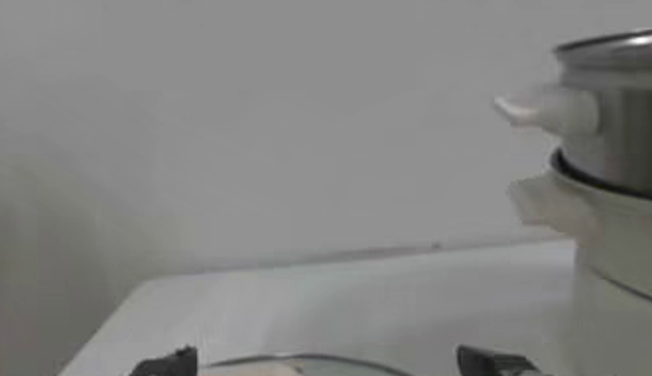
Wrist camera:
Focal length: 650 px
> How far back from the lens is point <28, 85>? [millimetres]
It's about 727 millimetres away.
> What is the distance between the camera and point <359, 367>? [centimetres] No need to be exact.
49 centimetres from the camera.
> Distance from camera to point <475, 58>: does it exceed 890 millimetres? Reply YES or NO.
NO
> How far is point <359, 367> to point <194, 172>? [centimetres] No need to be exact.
~34 centimetres
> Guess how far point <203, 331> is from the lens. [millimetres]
The depth is 593 millimetres.
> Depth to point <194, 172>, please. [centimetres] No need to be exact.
It's 74 centimetres away.
